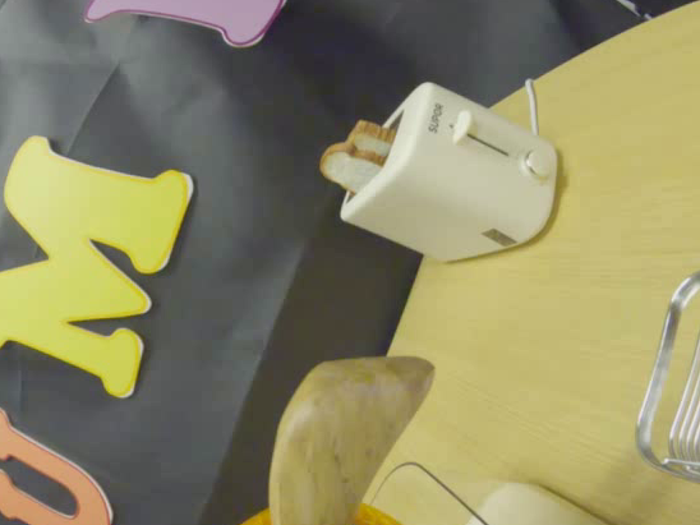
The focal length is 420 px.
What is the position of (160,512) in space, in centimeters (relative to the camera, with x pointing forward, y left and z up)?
(53.1, 31.6, -46.2)

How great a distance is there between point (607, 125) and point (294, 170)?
0.389 m

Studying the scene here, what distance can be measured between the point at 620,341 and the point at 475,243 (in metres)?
0.222

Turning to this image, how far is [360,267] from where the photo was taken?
594mm

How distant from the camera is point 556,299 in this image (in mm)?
356

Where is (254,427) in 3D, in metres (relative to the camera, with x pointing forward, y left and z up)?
(0.563, 0.138, -0.271)

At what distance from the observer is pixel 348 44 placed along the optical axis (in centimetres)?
55.3

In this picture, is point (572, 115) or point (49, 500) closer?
point (572, 115)

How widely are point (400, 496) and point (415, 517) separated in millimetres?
49

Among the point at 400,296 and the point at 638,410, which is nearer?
the point at 638,410

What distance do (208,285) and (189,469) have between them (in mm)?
330

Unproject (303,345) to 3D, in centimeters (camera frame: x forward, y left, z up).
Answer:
(57.7, 6.4, -13.0)

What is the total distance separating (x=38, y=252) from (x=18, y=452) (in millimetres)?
407

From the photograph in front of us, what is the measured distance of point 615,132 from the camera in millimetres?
349

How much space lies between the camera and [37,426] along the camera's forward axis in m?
0.498

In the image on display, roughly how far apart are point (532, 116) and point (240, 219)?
41.5cm

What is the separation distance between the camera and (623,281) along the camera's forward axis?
0.289 m

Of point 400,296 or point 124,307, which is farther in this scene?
point 400,296

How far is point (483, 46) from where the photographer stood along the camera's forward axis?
59.4cm

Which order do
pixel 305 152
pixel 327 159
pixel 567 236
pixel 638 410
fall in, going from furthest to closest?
pixel 305 152
pixel 327 159
pixel 567 236
pixel 638 410

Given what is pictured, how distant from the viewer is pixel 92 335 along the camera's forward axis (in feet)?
1.676

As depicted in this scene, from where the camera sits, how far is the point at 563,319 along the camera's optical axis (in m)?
0.334

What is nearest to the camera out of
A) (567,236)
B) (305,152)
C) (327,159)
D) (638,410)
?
(638,410)
